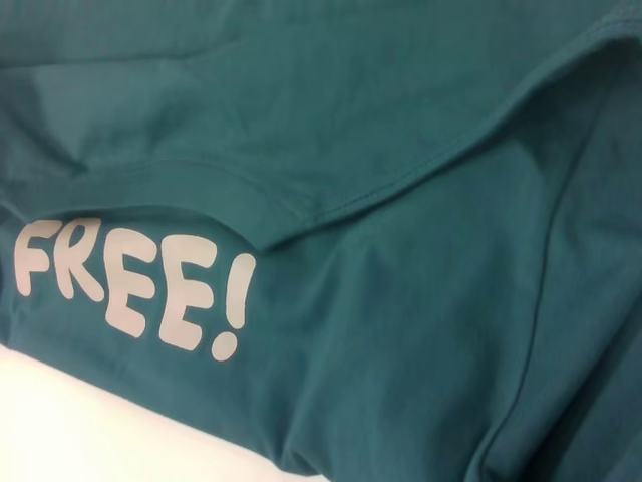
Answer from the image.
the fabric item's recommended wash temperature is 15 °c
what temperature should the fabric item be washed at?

15 °c

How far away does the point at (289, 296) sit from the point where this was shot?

26.7 cm

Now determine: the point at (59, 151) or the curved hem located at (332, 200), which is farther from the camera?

the point at (59, 151)

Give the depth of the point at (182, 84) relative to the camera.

31.6 cm

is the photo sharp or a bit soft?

it's a bit soft and slightly blurry.

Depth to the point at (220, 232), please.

29.5 cm

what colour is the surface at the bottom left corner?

it's white, with a slightly warm tint.

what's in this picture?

a close-up of some rumpled teal fabric, likely a garment, with "free!" printed on it in pale chunky letters, lying on a white surface.

